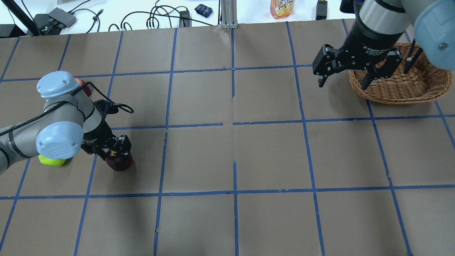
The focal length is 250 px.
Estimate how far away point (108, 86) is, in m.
0.985
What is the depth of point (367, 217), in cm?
74.0
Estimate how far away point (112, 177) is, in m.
0.829
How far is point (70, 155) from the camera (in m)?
0.509
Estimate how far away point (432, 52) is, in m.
0.254
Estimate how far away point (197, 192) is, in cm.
79.4
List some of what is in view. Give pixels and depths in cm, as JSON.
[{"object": "aluminium frame post", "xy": [229, 20], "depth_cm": 102.7}, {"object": "orange juice bottle", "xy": [279, 9], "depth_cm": 114.3}, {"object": "dark blue checkered pouch", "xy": [204, 11], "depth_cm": 120.6}, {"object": "grey adapter box", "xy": [68, 19], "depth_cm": 122.8}, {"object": "black power adapter", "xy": [321, 6], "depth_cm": 116.1}]
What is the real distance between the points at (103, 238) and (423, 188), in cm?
98.7
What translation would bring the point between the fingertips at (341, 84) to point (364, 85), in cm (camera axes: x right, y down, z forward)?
4.3, 0.5, -1.4
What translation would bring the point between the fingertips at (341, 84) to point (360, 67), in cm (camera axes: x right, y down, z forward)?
0.5, -2.0, -7.0
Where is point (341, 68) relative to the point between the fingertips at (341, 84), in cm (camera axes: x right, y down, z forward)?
-3.2, -1.8, -6.9
